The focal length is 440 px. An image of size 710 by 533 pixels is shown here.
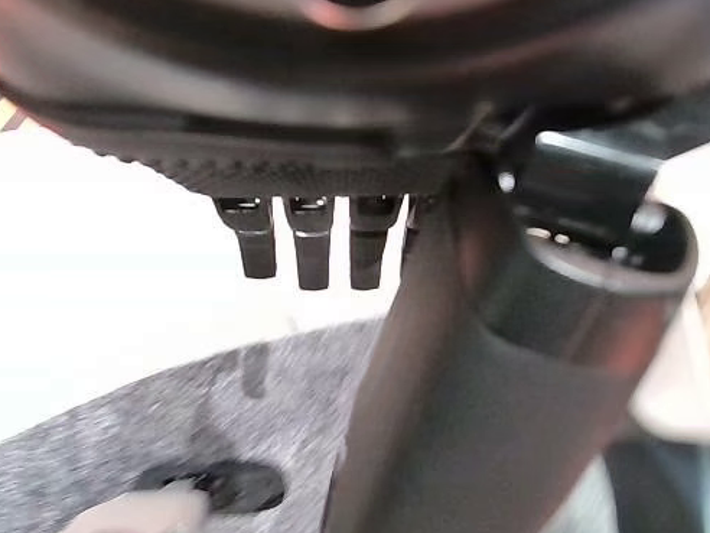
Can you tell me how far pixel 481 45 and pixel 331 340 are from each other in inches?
23.97

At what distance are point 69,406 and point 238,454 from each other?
0.715 ft

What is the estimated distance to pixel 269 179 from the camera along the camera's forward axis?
7.6 cm

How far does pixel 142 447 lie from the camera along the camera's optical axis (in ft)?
1.730

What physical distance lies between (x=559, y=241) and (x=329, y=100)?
3.4 cm

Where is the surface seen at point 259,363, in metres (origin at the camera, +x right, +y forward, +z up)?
(-0.137, 0.597, -0.138)

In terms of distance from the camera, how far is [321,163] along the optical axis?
0.066 metres

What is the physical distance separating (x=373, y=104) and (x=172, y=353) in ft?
1.929

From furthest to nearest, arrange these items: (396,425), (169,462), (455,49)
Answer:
(169,462) > (396,425) > (455,49)

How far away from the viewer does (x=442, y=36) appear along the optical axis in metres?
0.047

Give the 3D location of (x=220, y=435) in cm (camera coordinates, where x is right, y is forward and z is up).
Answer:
(-18.1, 55.4, -22.6)

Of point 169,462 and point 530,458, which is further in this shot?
point 169,462

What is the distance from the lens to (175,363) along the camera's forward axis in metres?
0.567

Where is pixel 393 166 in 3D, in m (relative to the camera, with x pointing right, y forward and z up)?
(0.006, 0.067, 0.015)

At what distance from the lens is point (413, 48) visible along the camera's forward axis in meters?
0.049

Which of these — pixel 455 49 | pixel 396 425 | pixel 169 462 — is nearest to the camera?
pixel 455 49

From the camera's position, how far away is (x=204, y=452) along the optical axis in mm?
543

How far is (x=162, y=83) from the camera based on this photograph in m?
0.052

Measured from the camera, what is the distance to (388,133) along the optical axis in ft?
0.195

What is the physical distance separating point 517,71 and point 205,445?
1.964 ft

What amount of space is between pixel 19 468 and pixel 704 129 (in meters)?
0.675
